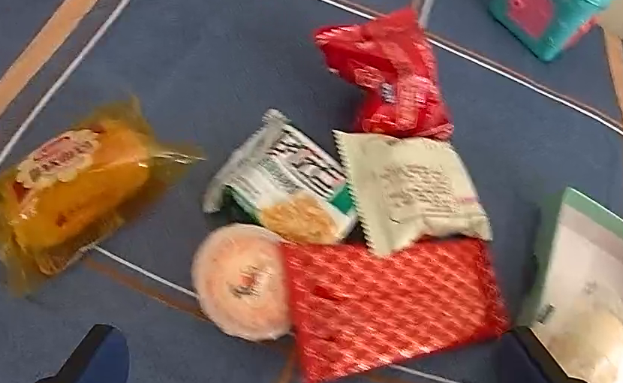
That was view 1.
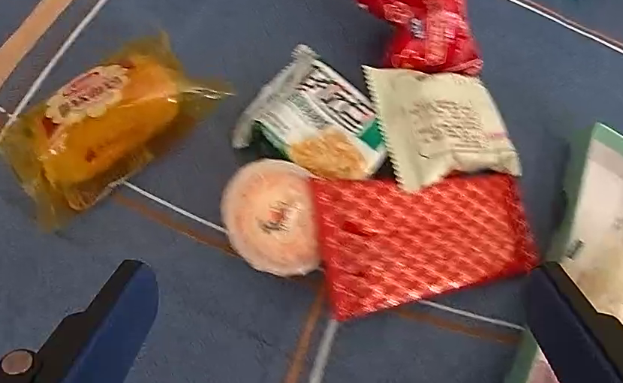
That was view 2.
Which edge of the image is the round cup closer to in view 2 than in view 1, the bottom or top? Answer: top
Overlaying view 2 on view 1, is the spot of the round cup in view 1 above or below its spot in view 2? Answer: below
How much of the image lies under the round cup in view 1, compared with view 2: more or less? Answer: less
